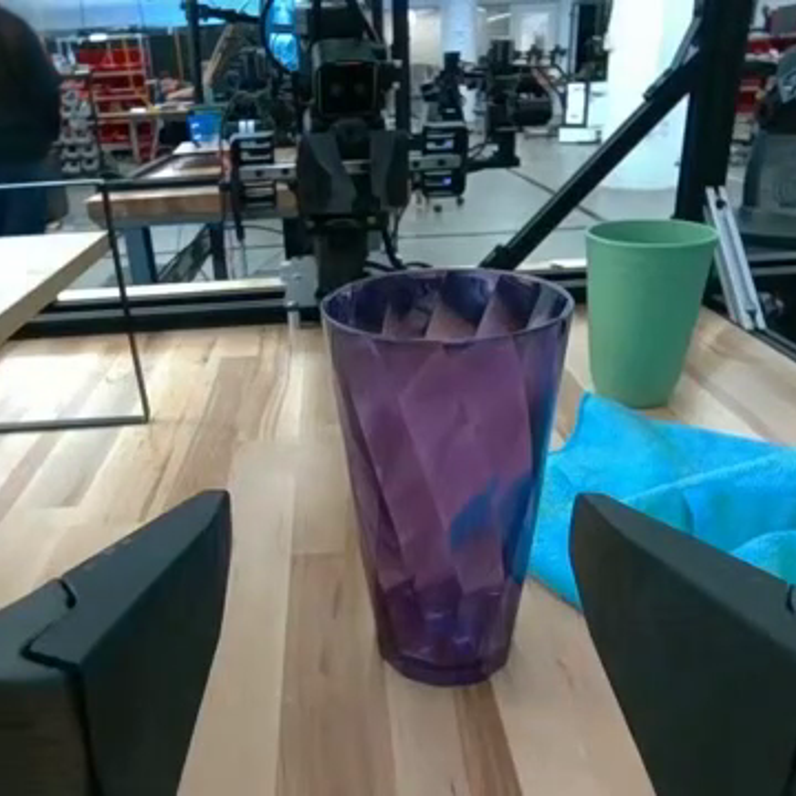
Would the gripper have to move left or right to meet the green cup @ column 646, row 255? Right.
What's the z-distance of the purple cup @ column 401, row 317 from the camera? 0.298 m.
